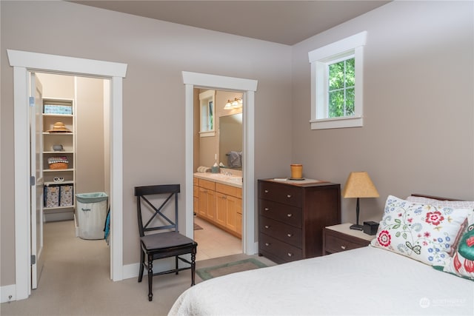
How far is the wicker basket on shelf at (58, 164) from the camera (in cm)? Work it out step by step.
Edge pixels: (47, 164), (68, 162)
Real span ~ 36.1 cm
Apparent span = sqrt((68 - 47)**2 + (164 - 162)**2) = 21 px
Focal length ~ 320 px
Distance = focal length * real span / apparent span = 320 * 36.1 / 21 = 550.1 cm
